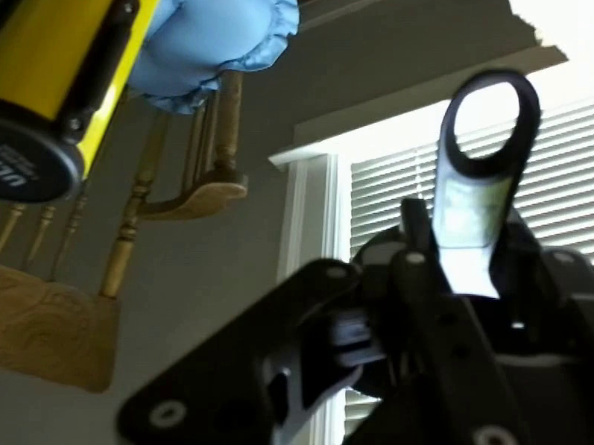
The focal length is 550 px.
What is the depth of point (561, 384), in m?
0.090
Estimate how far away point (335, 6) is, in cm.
130.7
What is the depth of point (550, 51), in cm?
88.0
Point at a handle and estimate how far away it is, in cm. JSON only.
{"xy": [473, 206], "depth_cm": 13.8}
